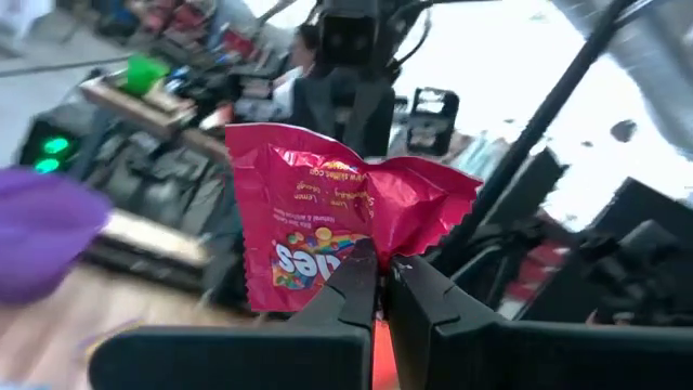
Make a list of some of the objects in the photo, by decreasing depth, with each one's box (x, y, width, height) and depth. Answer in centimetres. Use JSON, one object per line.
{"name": "black box with green lights", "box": [17, 113, 65, 60], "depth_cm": 168.7}
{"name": "green plastic cup", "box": [123, 54, 47, 42], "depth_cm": 153.2}
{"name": "purple bowl", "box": [0, 169, 110, 135], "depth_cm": 49.1}

